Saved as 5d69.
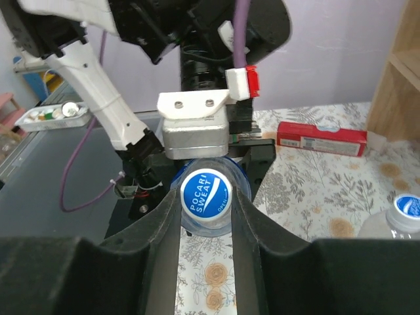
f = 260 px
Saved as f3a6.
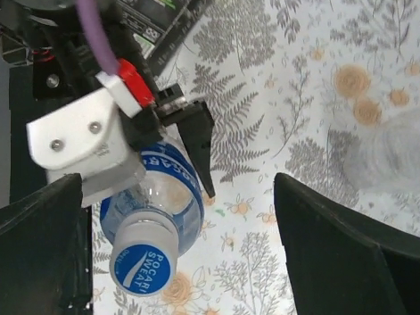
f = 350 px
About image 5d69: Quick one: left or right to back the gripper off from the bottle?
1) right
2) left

2) left

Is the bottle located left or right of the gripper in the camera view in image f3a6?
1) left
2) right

2) right

